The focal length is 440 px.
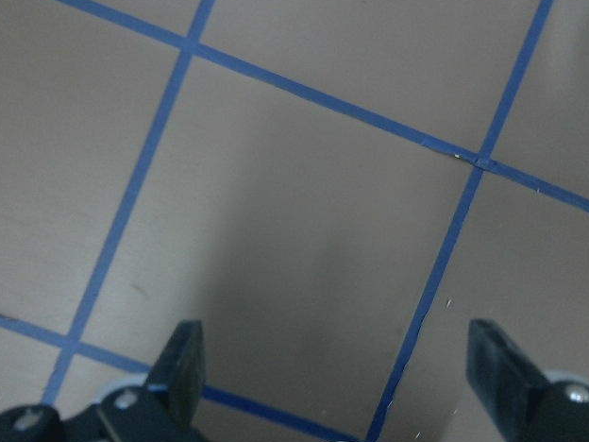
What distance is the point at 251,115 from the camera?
34.0 cm

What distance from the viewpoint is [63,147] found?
333mm

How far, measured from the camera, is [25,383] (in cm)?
33.4

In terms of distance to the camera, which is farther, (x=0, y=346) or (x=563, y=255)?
(x=563, y=255)

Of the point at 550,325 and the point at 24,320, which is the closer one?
the point at 24,320

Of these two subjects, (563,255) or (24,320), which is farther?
(563,255)

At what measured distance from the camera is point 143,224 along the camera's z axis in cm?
33.7

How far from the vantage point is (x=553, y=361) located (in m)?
0.36

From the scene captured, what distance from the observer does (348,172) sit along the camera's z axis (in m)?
0.34

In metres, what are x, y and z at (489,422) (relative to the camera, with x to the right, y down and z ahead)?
(0.158, 0.164, 0.355)

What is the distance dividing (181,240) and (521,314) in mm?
278

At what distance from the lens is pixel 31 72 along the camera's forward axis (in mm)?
331

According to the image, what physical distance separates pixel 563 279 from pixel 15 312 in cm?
42.9

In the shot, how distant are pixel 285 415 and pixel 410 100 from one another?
26.5 centimetres

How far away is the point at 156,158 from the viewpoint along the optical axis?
1.106ft

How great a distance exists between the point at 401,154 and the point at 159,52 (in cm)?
20.2

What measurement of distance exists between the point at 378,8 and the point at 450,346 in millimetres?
273

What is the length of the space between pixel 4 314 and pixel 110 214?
108 millimetres

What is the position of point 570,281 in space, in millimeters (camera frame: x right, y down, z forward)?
(226, 50, 356)

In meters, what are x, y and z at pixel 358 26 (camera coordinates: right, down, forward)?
(0.050, -0.152, 0.343)

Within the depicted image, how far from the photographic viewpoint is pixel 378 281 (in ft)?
1.14
